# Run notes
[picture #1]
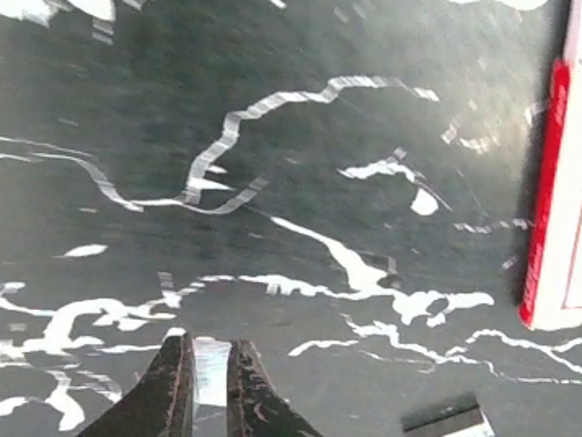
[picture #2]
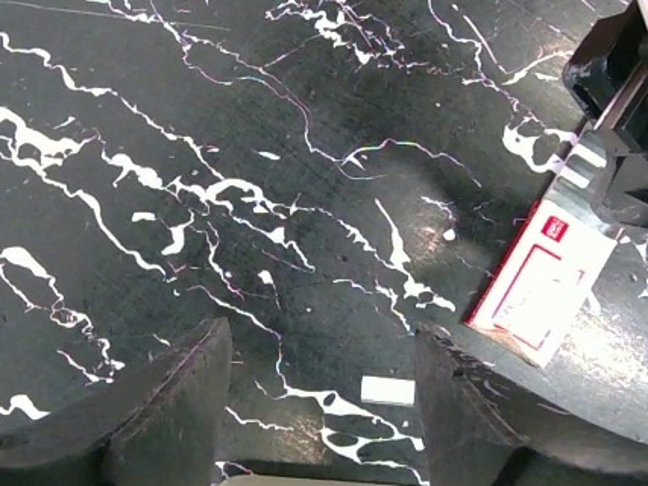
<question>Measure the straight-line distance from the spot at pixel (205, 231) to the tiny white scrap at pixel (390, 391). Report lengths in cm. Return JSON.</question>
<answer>{"result_cm": 11.8}</answer>
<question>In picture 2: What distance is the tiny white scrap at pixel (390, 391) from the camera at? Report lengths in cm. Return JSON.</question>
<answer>{"result_cm": 27.8}</answer>
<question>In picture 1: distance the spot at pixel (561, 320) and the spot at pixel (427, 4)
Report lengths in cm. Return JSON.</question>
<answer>{"result_cm": 8.8}</answer>
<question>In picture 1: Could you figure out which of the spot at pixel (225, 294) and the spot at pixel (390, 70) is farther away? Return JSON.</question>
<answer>{"result": "spot at pixel (225, 294)"}</answer>
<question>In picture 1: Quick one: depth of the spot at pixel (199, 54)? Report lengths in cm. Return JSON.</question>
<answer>{"result_cm": 15.9}</answer>
